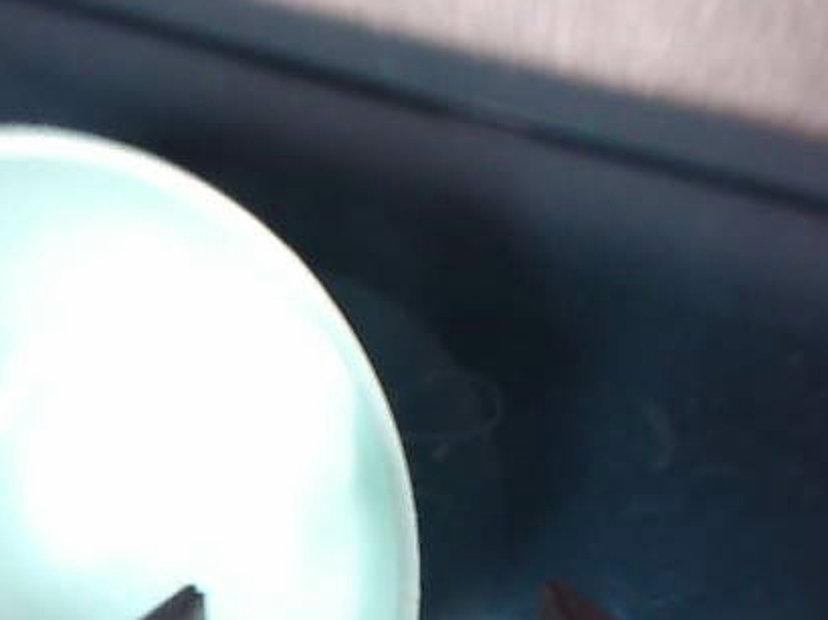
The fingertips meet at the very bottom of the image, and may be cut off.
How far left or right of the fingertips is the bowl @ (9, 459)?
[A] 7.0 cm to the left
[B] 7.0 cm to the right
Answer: [A]
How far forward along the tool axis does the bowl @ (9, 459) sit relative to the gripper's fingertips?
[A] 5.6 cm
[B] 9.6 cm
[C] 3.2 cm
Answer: [A]
